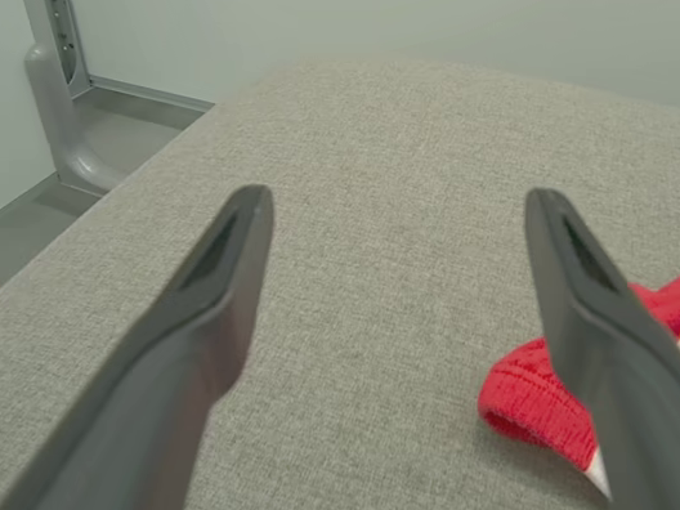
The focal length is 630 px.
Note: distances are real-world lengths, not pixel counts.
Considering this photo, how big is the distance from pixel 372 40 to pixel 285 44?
0.442 ft

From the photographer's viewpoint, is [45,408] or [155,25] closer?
[45,408]

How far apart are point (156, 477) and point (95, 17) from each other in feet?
3.457

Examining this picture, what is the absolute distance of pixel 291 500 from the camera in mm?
232

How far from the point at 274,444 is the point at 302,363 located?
1.39 inches

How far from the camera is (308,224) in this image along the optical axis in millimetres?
330

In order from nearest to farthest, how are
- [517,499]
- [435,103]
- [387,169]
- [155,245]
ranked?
[517,499] → [155,245] → [387,169] → [435,103]

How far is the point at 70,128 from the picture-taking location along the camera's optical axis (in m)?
0.799

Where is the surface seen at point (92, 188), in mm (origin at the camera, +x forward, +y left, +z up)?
(824, 318, 88)

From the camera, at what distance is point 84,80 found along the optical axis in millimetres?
1044

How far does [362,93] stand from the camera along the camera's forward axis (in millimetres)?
441

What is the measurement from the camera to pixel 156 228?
0.341 metres

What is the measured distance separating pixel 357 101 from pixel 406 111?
0.038m

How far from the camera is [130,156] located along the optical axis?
995 millimetres

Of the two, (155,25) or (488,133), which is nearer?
(488,133)

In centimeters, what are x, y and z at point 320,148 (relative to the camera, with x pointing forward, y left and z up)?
(38.4, 1.2, 6.6)

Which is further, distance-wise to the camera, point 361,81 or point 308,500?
point 361,81

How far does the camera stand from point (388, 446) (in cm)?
24.1

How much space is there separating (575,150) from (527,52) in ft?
1.370

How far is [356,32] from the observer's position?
0.814 meters

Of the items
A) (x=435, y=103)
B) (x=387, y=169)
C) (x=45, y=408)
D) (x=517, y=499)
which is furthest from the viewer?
(x=435, y=103)

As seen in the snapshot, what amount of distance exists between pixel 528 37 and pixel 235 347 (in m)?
0.735

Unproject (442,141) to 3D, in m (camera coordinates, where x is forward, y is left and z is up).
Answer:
(0.384, -0.064, 0.072)
